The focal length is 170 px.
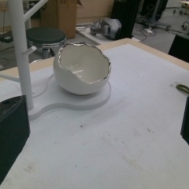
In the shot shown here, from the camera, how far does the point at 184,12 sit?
4.241 meters

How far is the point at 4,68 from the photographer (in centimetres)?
164.1

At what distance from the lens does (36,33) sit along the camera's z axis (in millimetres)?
1254

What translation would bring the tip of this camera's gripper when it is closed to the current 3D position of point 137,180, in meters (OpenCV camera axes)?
(0.065, 0.135, 0.170)

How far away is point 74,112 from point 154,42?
8.839 ft

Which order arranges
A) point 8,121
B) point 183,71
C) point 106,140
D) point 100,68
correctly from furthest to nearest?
1. point 183,71
2. point 100,68
3. point 106,140
4. point 8,121

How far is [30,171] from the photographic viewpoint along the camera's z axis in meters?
0.271

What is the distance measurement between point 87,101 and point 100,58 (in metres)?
0.117

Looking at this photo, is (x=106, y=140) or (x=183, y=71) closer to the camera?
(x=106, y=140)

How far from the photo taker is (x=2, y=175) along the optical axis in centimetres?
6.3

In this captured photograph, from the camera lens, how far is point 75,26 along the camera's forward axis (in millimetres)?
2409

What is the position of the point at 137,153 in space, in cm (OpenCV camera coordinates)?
(8.1, 11.2, 32.5)

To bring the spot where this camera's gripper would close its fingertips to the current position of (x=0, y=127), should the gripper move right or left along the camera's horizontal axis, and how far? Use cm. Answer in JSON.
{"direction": "left", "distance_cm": 4.1}

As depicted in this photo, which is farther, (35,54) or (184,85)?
(35,54)

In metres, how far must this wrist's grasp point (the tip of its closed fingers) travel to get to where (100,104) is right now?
0.299

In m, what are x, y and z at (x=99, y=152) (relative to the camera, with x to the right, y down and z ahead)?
(0.009, 0.107, 0.316)

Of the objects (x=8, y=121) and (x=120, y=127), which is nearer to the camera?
(x=8, y=121)

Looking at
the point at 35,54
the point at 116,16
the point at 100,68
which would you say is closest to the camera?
the point at 100,68

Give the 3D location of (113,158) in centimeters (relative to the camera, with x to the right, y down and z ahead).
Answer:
(3.5, 11.6, 31.0)

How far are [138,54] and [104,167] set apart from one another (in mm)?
531

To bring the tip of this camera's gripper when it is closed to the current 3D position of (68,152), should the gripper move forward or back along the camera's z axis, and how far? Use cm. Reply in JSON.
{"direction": "forward", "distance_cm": 19.3}

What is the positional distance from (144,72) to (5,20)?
1.835 metres

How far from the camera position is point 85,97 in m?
0.413

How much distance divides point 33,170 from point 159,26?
3765mm

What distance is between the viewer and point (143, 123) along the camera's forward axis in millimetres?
393

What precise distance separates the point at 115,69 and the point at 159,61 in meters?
0.219

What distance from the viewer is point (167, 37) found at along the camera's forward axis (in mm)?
3071
